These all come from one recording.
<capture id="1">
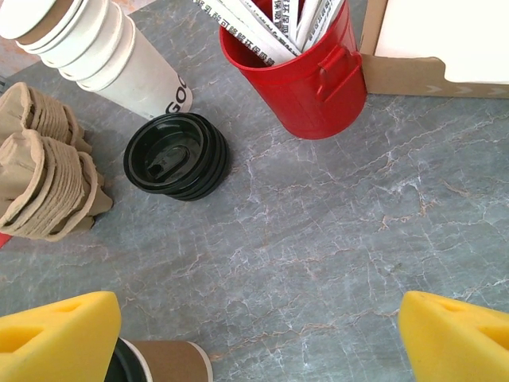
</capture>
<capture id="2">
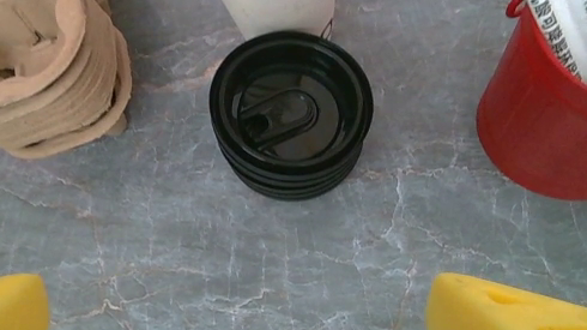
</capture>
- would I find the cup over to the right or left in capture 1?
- left
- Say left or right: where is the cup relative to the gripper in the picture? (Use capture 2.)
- right
